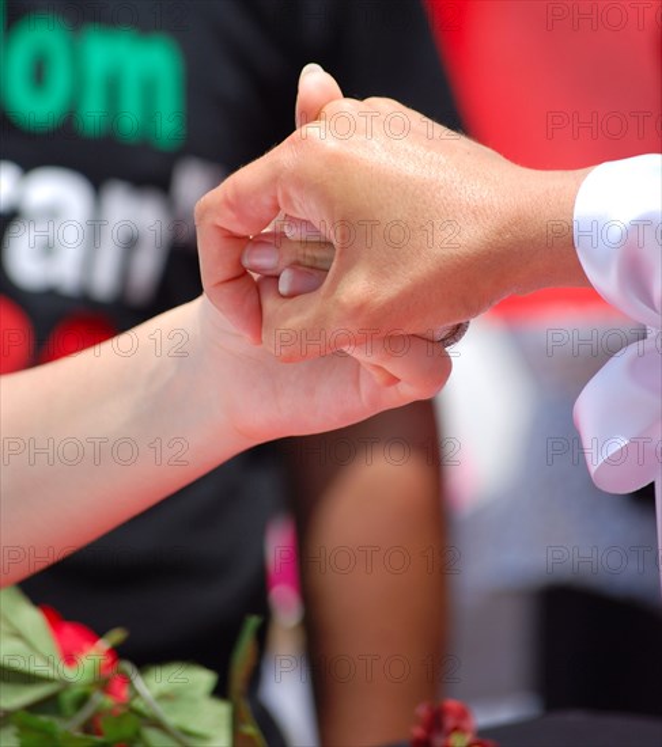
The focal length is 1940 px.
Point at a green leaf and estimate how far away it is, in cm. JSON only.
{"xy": [180, 679], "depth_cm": 87.1}
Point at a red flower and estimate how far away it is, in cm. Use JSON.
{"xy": [87, 645], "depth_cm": 90.1}
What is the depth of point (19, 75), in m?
1.247
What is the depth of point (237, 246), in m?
0.870
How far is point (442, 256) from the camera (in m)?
0.802
